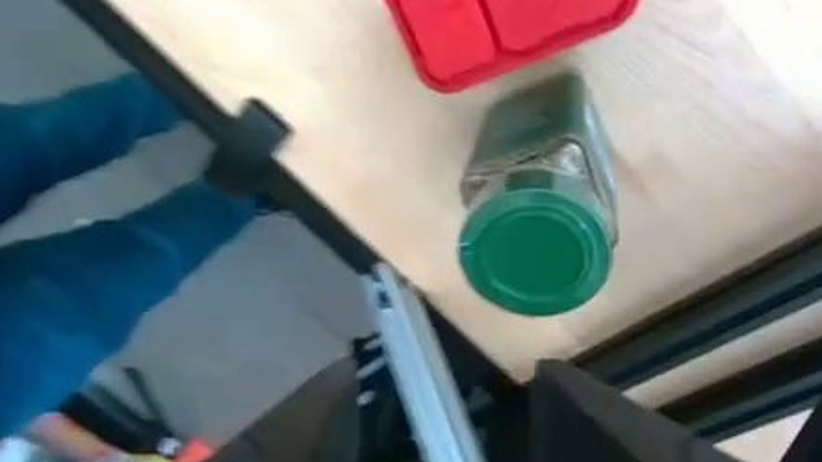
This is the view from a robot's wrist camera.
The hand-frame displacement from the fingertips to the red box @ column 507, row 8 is 2.2 centimeters right, 6.7 centimeters up and 8.2 centimeters forward.
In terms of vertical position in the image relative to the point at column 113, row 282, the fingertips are further down.
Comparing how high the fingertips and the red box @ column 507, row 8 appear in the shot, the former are lower.
